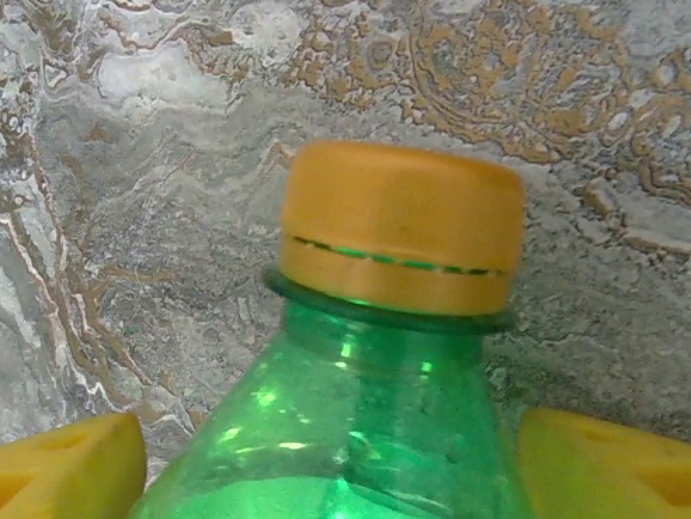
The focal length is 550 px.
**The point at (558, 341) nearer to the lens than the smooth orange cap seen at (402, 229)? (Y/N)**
N

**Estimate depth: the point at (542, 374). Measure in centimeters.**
The camera is 9.5 centimeters from the point at (542, 374).

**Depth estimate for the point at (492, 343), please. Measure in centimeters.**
Somewhere near 9.8 centimeters.

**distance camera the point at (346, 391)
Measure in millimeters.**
About 71 millimeters from the camera.

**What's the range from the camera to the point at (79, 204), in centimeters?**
Around 13.5 centimeters.

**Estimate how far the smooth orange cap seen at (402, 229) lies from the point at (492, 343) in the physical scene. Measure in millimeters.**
43 millimeters

